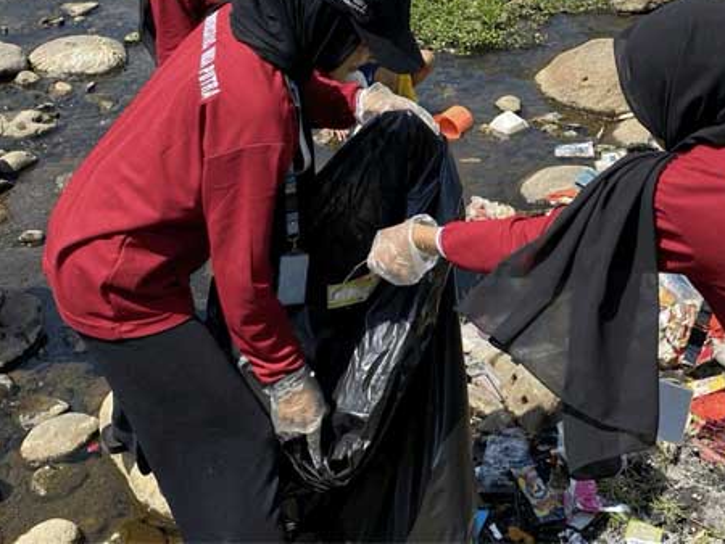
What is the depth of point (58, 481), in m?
4.07
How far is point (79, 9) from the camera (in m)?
8.70
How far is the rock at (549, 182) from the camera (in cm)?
586.7
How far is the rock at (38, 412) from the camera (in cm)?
444.9
